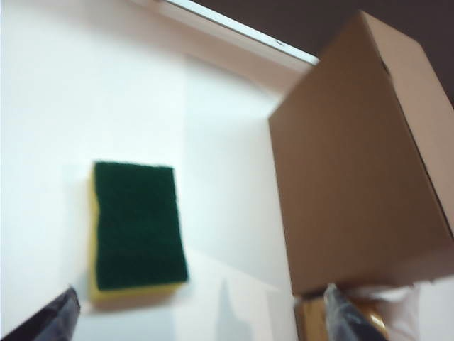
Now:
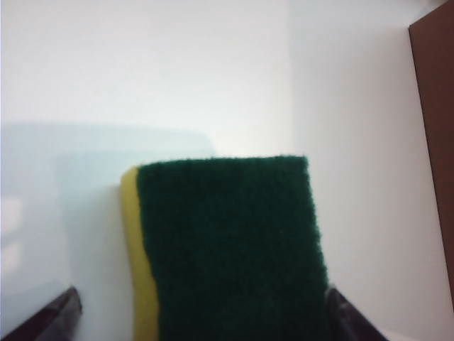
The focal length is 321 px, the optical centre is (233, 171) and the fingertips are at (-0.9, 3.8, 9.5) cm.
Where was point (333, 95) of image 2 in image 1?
[211, 150]
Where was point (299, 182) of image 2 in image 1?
[169, 177]
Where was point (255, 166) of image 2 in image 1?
[148, 168]
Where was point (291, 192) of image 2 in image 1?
[165, 181]
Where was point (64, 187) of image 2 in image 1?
[64, 177]
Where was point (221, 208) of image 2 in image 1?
[130, 182]
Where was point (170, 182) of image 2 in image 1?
[107, 169]
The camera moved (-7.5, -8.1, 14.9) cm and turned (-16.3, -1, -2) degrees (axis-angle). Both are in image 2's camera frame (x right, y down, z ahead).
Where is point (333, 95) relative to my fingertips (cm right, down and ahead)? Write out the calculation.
Same point in image 1: (211, 150)
Lens distortion: small
Without the rotation = (211, 150) rotated by (16.3, 1, 2) degrees = (218, 53)
Disparity in x = 218 - 333 = -115 px
Pixels from centre = 218 - 233 = -15 px
Depth = (focal length * move right - pixels from centre * move ahead) / disparity = (321 * (-7.5) - (-15) * 14.9) / (-115) = (-2407.5 - (-223.5)) / (-115) = -2184 / (-115) = 19.0 cm
Right of the camera = (x - centre x) * depth / focal length = (333 - 233) * 19.0 / 321 = 5.9 cm
Down from the camera = (y - centre y) * depth / focal length = (95 - 171) * 19.0 / 321 = -4.5 cm
Offset = (right, down, depth) - fingertips = (5.9, -4.5, 19.0) - (-0.9, 3.8, 9.5) = (6.8, -8.3, 9.5) cm
Between the fingers? no
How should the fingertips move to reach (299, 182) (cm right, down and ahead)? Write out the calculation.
Same point in image 1: (169, 177)
Lens distortion: small
Without the rotation = (169, 177) rotated by (16.3, 1, 2) degrees = (174, 81)
Disparity in x = 174 - 299 = -125 px
Pixels from centre = 174 - 233 = -59 px
Depth = (focal length * move right - pixels from centre * move ahead) / disparity = (321 * (-7.5) - (-59) * 14.9) / (-125) = (-2407.5 - (-879.1)) / (-125) = -1528.4 / (-125) = 12.2 cm
Right of the camera = (x - centre x) * depth / focal length = (299 - 233) * 12.2 / 321 = 2.5 cm
Down from the camera = (y - centre y) * depth / focal length = (182 - 171) * 12.2 / 321 = 0.4 cm
Offset = (right, down, depth) - fingertips = (2.5, 0.4, 12.2) - (-0.9, 3.8, 9.5) = (3.4, -3.4, 2.7) cm
Between the fingers? no
